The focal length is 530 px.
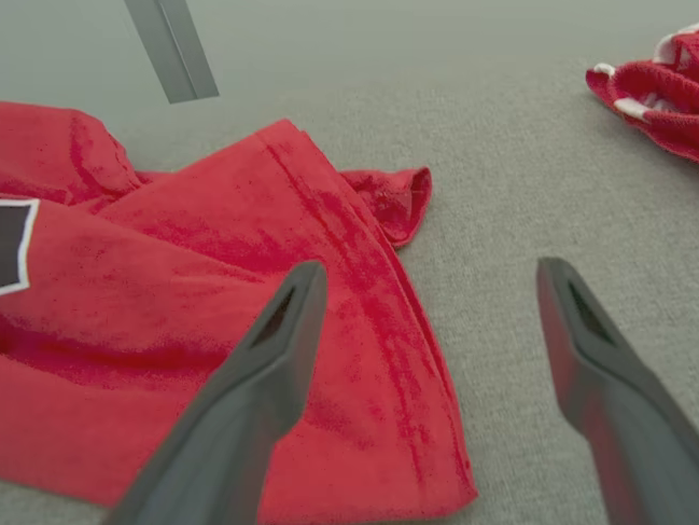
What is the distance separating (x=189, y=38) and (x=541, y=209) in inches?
24.31

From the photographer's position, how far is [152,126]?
40.1cm

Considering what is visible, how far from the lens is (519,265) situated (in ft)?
0.724

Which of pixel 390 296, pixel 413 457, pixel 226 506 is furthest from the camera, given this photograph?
pixel 390 296

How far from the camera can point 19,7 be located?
0.692 metres

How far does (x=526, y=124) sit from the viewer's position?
305 millimetres

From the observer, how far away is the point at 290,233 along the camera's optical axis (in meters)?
0.238

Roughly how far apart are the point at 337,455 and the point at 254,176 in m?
0.138

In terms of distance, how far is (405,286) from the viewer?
209mm

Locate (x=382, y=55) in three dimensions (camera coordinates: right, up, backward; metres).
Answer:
(0.046, 0.282, -0.713)

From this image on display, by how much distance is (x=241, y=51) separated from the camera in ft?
2.357

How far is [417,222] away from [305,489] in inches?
4.88

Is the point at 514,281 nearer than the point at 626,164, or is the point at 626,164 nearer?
the point at 514,281

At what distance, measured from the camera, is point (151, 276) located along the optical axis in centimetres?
20.8

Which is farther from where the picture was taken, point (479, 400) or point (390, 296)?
point (390, 296)

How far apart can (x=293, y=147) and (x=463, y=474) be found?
0.165 m

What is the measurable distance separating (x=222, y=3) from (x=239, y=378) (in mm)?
706

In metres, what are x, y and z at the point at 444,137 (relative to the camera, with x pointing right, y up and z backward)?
(0.056, 0.073, -0.307)

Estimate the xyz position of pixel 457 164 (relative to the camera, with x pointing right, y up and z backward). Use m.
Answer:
(0.059, 0.053, -0.284)

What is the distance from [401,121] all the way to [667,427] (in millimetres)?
290

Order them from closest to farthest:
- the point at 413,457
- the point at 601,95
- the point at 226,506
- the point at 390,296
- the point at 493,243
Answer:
the point at 226,506
the point at 413,457
the point at 390,296
the point at 493,243
the point at 601,95

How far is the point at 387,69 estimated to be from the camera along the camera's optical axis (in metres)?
0.723

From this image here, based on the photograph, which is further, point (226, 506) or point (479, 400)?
point (479, 400)
